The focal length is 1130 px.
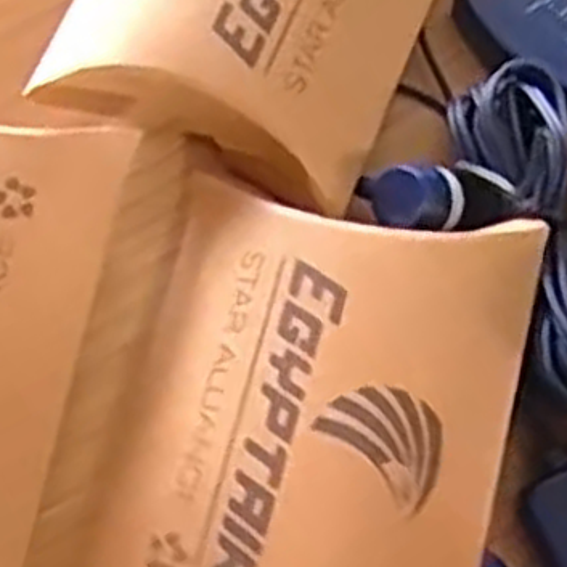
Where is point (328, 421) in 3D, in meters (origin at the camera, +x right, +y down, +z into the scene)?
(0.006, 0.019, 0.159)

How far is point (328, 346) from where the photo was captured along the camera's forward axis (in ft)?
0.536

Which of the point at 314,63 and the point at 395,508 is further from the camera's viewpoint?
the point at 314,63

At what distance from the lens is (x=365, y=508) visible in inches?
6.11

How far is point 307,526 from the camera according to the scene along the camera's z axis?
155 mm

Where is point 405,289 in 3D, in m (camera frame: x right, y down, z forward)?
(0.018, 0.001, 0.167)

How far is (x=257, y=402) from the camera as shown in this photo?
0.532ft

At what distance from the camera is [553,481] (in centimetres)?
17.2

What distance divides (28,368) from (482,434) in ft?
0.215

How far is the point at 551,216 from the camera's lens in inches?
6.79

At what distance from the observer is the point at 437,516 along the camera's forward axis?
0.511ft

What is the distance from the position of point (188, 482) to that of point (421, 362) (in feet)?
0.122

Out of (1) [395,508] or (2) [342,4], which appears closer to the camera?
(1) [395,508]

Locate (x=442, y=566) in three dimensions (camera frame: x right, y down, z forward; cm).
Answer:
(2.1, 3.8, 15.4)

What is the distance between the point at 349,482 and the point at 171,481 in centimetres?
2.6

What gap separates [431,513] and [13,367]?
62 mm

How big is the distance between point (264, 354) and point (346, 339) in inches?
0.47

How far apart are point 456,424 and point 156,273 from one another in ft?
0.182

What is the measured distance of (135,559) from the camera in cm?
16.0

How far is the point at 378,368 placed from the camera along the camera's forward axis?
0.161m
